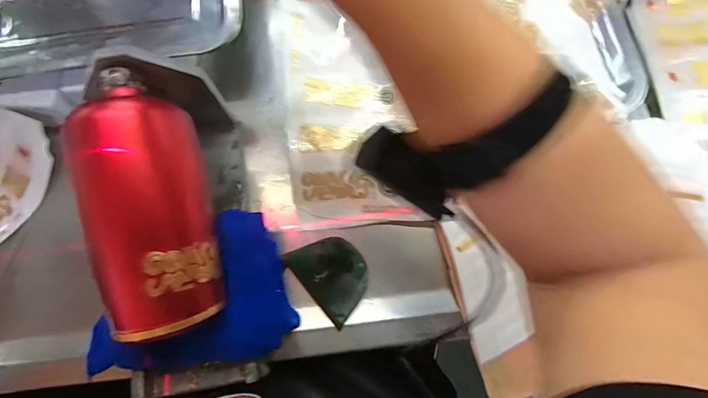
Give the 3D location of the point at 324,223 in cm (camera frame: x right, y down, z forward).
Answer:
(-2.8, 2.3, 35.3)

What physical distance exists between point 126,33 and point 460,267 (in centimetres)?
38.0

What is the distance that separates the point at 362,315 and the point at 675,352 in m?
0.232

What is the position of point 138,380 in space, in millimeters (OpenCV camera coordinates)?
(-173, 146, 293)

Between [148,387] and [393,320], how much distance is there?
21.3 centimetres

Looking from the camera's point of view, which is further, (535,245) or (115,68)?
(115,68)

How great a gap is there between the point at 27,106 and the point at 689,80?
2.301ft

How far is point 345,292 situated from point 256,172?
15.0cm

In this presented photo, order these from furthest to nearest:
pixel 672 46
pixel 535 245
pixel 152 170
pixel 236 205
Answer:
pixel 672 46
pixel 236 205
pixel 152 170
pixel 535 245

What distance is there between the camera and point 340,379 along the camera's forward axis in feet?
1.038

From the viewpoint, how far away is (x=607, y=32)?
0.388 m

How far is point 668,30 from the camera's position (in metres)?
0.423

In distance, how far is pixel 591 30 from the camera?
0.393m

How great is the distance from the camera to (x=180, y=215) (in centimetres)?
26.7

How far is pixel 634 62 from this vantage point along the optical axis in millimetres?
375

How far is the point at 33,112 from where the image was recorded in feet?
1.146

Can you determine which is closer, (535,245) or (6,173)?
(535,245)

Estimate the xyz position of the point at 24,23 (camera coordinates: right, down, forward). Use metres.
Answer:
(-0.336, -0.179, 0.371)

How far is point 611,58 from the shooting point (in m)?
0.380

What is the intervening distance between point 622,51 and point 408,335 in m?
0.366

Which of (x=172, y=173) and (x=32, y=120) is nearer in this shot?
(x=172, y=173)

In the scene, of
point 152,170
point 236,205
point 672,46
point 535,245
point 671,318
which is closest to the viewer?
point 671,318

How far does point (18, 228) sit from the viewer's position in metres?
0.358
